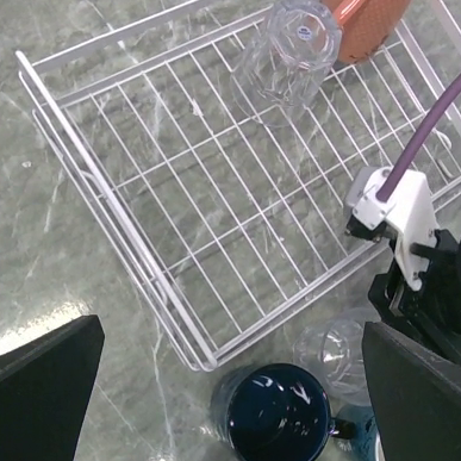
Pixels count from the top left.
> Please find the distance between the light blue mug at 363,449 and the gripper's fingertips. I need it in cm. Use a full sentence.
The distance from the fingertips to the light blue mug at 363,449 is 29.0 centimeters.
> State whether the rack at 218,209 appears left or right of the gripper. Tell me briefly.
Measured against the claw, the rack at 218,209 lies left.
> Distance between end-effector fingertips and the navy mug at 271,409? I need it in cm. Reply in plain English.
Distance from the fingertips to the navy mug at 271,409: 30.5 centimeters.
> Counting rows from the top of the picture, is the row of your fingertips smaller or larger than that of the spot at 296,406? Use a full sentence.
The row number is smaller for the fingertips.
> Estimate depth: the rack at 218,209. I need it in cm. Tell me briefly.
The depth at the rack at 218,209 is 47.8 centimeters.
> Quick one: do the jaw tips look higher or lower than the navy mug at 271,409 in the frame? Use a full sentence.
The jaw tips are higher in the frame.
